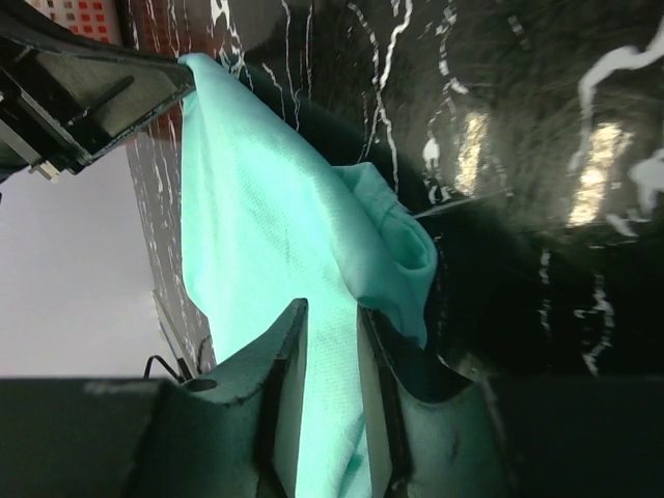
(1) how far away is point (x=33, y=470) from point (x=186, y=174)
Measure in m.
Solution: 0.256 meters
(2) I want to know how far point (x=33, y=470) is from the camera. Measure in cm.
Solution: 3.0 centimeters
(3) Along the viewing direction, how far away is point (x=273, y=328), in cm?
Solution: 11.4 centimeters
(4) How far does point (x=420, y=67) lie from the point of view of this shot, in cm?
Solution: 11.2 centimeters
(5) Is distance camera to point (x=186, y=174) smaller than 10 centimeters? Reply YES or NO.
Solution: NO
